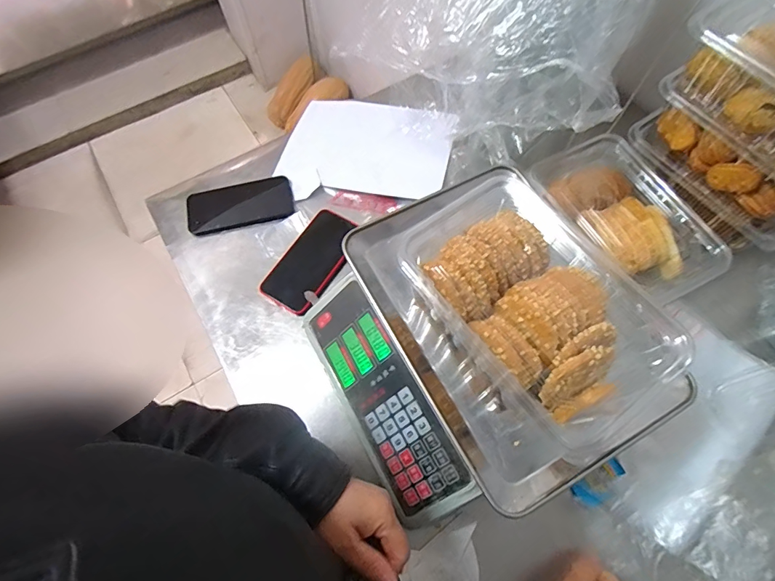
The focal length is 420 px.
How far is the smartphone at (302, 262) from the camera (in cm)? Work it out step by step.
Opposite edges: (347, 219), (277, 305)
Real size across the view ≈ 16.1 cm
Size in the image = sqrt((347 - 277)^2 + (305 - 219)^2) = 111 px
Distance from the camera = focal length * real size / size in the image = 420 * 16.1 / 111 = 60.9 cm
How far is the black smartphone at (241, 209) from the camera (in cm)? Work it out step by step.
Opposite edges: (187, 218), (293, 195)
Real size across the view ≈ 17.0 cm
Size in the image = sqrt((293 - 187)^2 + (218 - 195)^2) = 108 px
Distance from the camera = focal length * real size / size in the image = 420 * 17.0 / 108 = 66.1 cm
